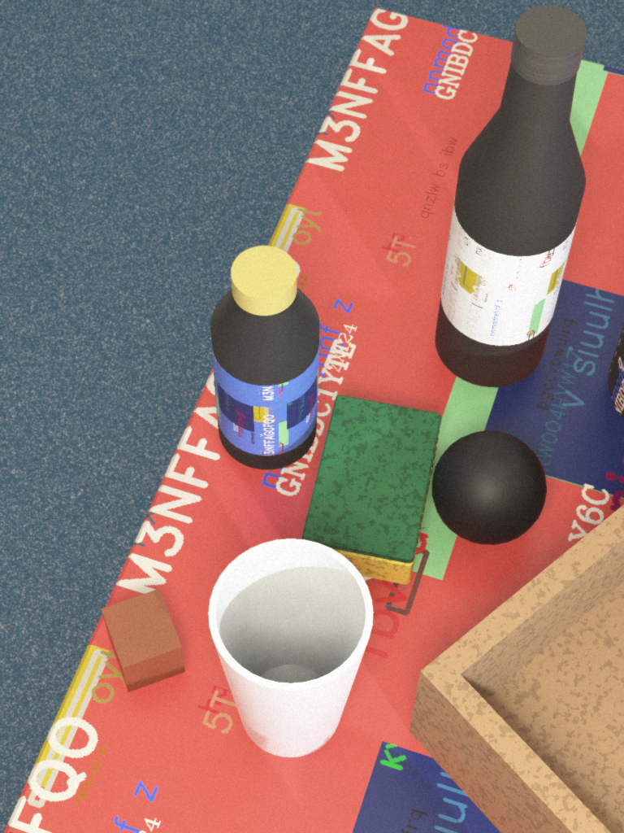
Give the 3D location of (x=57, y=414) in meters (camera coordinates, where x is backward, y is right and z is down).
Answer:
(-1.626, -0.271, -0.002)

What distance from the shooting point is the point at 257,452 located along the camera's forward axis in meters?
0.780

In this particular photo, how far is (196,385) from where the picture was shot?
164.8cm

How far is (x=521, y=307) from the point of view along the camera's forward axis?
2.498ft

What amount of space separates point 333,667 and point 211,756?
0.071 m

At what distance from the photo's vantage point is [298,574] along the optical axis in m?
0.668

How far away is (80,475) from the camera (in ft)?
5.209

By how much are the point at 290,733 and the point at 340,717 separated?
5.5cm

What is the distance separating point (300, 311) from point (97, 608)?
0.859m

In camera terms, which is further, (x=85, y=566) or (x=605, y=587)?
(x=85, y=566)

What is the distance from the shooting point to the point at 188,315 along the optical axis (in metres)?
1.696

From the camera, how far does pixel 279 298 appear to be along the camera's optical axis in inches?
27.11

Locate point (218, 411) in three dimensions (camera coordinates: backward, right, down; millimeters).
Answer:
(-776, -47, -3)

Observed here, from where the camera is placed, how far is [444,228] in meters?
0.880

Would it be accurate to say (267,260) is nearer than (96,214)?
Yes

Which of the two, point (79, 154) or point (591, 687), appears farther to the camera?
point (79, 154)

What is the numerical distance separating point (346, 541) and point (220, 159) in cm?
114.2

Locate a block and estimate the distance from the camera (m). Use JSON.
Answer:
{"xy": [144, 640], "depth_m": 0.712}
